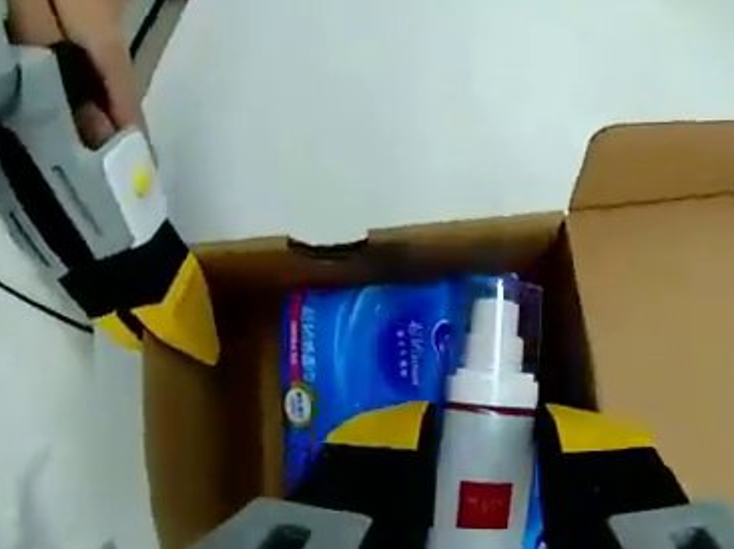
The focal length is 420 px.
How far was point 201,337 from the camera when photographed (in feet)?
0.511

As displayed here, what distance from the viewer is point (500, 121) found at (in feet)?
0.764

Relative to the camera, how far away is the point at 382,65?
0.874 feet

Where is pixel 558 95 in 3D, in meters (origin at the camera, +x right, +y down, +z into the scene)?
(0.118, -0.113, 0.228)

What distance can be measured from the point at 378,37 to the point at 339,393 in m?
0.250

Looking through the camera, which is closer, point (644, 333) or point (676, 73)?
point (644, 333)

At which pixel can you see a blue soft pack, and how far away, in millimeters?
(370, 349), 153 millimeters

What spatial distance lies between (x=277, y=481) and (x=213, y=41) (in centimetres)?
34.7

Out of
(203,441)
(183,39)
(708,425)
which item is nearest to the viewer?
(708,425)

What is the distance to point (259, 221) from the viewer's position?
25.3 centimetres

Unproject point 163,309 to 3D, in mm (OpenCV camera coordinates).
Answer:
(-71, 14, 134)

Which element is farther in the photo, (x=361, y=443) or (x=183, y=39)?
(x=183, y=39)

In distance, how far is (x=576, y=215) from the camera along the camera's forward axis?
11.5cm

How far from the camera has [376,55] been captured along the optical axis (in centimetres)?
27.1

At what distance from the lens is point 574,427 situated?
8.8 centimetres

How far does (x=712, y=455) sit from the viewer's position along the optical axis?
86mm

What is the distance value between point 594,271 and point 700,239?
0.131 feet

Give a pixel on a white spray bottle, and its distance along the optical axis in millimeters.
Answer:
[482,481], 103 millimeters

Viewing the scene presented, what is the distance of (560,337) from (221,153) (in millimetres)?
246
